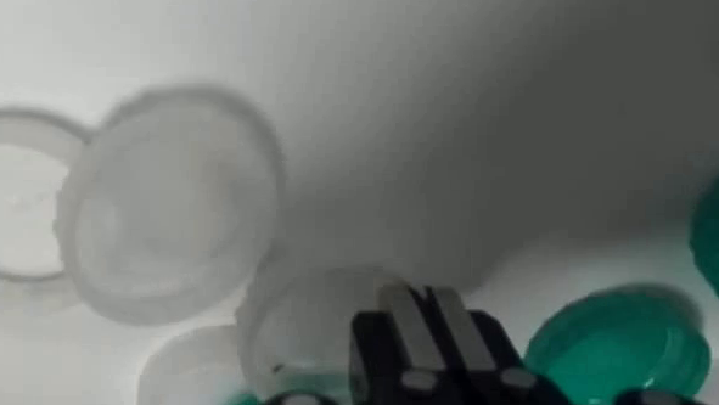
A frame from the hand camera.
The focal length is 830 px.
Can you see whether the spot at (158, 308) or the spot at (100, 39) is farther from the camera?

The spot at (158, 308)

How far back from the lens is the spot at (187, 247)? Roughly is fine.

0.16 meters

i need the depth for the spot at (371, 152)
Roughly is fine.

0.16 meters

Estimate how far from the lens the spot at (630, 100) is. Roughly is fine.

0.17 meters

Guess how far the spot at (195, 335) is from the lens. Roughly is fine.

0.18 meters

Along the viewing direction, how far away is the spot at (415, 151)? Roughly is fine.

0.16 meters

